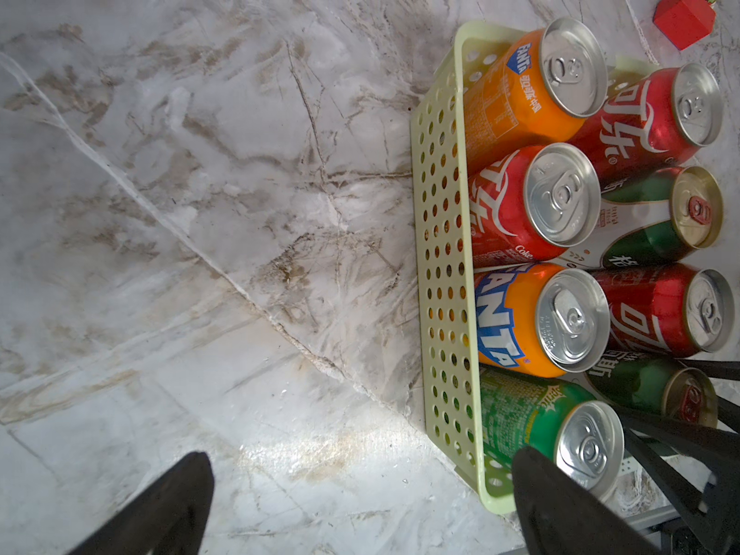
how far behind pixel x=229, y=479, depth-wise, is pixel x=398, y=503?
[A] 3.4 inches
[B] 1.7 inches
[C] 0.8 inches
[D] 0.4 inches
[B] 1.7 inches
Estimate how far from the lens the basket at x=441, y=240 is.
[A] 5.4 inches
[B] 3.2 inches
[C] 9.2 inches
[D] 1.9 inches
[C] 9.2 inches
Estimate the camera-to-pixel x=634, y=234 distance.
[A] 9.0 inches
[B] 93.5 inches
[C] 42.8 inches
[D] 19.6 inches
[A] 9.0 inches
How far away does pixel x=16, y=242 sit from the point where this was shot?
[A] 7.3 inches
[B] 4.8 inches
[A] 7.3 inches
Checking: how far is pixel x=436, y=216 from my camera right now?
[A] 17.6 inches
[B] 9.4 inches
[B] 9.4 inches
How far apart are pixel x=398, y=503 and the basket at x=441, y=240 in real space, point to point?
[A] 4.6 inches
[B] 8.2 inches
[B] 8.2 inches
